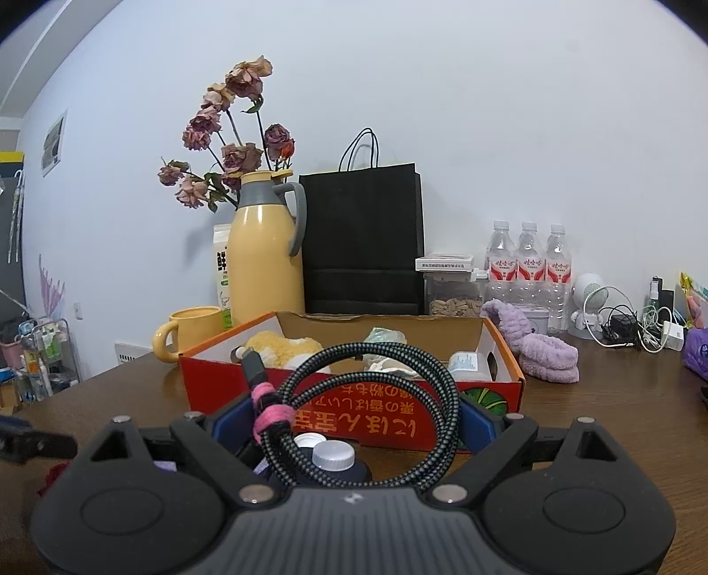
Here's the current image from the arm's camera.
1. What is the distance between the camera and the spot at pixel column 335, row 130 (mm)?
687 mm
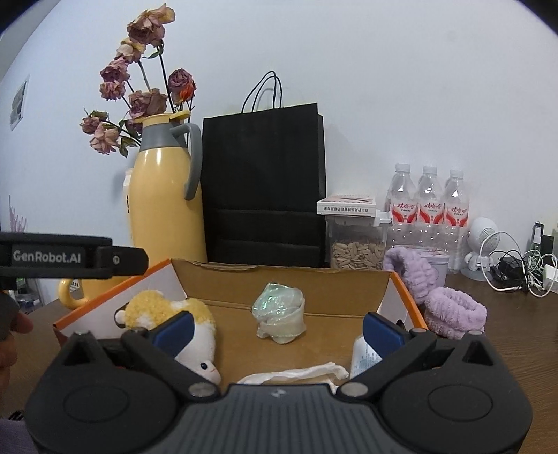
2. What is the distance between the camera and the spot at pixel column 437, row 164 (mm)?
468 mm
